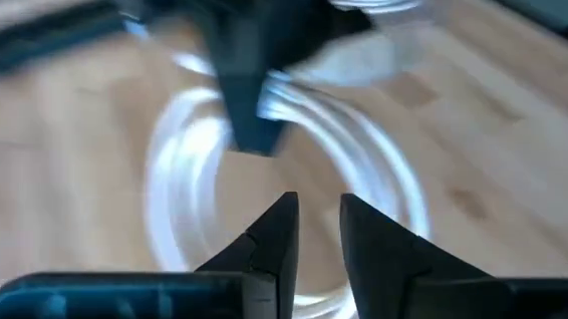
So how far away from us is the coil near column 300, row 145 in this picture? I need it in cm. 30 centimetres.
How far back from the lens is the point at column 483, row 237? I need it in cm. 25 centimetres.
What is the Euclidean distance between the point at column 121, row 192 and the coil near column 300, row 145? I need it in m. 0.16 metres.
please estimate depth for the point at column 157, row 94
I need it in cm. 35 centimetres.
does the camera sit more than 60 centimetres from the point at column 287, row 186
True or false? False.
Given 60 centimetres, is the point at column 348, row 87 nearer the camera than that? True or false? True.
